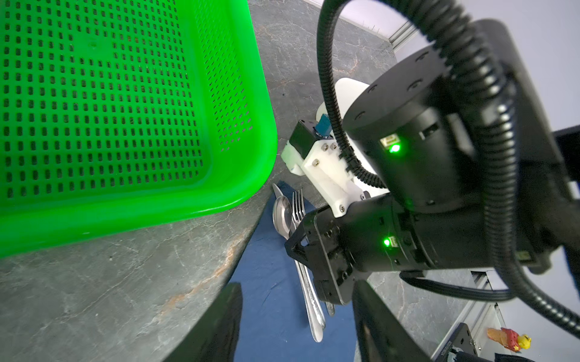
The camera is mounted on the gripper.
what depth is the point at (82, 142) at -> about 18.4 cm
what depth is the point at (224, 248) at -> about 23.1 cm
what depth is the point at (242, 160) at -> about 19.3 cm
